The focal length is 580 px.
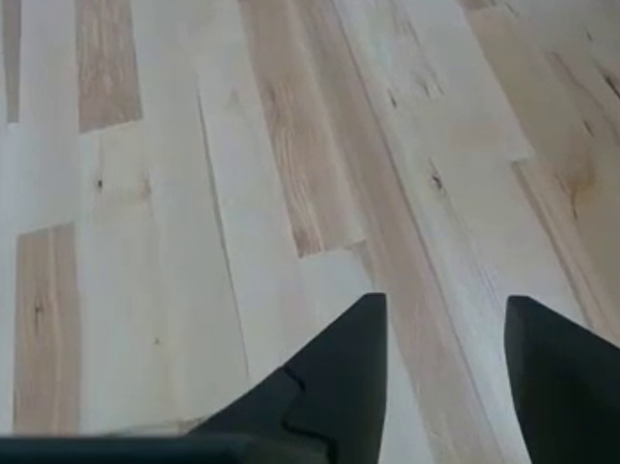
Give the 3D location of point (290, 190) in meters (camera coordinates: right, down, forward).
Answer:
(-0.012, -0.028, 0.400)

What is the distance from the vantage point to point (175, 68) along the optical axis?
1.530 ft

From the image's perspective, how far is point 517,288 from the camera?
34.5 cm

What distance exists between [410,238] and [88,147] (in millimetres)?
238

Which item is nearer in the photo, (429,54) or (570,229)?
(570,229)

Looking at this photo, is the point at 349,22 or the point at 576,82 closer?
the point at 576,82

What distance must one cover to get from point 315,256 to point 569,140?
19.6 centimetres

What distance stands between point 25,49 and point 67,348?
0.862ft

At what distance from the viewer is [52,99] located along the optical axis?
0.465m

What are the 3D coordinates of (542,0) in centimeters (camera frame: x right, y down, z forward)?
(19.1, -19.1, 45.6)

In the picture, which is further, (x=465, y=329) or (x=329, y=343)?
(x=465, y=329)

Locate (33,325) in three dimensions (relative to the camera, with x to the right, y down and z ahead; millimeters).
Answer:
(-163, 56, 376)

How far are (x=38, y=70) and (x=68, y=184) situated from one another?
0.385 ft

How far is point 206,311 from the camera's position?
36.6 cm

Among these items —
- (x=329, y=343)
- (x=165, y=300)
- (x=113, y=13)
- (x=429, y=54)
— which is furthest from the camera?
(x=113, y=13)

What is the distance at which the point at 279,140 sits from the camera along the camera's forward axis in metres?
0.421

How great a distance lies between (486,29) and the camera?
44.8cm

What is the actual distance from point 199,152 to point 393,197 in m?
0.142

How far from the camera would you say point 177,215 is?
1.318 feet

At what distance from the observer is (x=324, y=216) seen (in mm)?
387

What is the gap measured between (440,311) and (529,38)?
24.1 cm

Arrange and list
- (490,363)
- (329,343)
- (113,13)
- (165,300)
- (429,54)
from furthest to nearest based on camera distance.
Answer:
1. (113,13)
2. (429,54)
3. (165,300)
4. (490,363)
5. (329,343)

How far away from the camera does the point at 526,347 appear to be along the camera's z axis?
89mm
